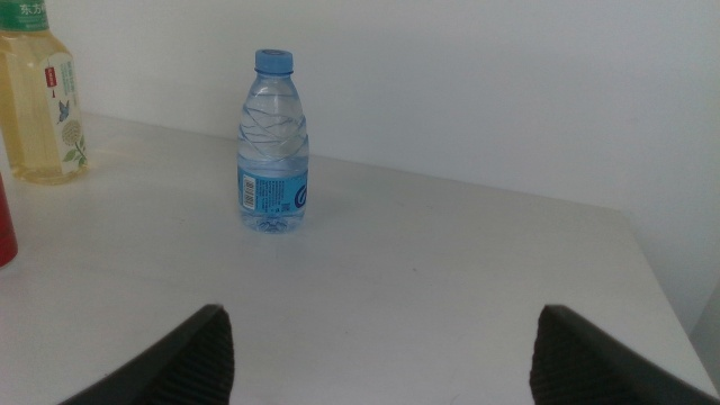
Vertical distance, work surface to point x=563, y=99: 122mm.
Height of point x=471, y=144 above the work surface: 49mm.
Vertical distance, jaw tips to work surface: 175mm.
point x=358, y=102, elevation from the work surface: 78mm.
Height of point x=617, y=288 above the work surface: 0mm.
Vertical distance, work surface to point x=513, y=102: 109mm.
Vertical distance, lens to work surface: 256mm.
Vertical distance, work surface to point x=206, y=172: 0mm.
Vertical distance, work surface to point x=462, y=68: 138mm.
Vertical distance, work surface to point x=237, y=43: 125mm.
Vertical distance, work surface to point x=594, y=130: 92mm.
